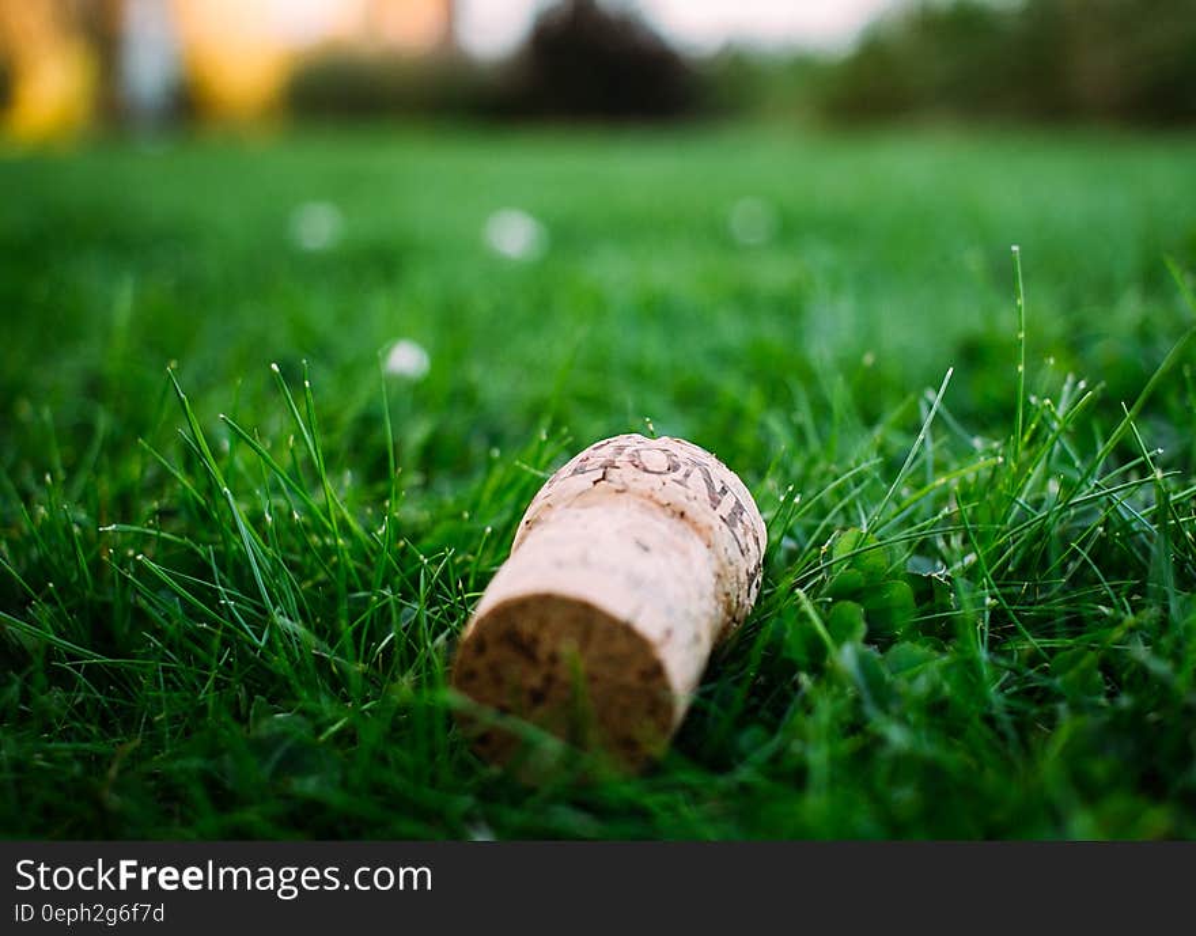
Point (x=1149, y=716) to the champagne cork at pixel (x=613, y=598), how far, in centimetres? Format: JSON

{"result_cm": 6.7}

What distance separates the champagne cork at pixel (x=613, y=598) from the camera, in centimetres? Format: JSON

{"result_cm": 15.9}

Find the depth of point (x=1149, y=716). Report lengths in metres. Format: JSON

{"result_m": 0.167}

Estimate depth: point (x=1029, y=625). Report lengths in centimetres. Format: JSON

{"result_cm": 19.3}

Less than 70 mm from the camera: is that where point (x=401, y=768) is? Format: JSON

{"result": false}

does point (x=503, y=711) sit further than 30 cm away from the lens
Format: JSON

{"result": false}

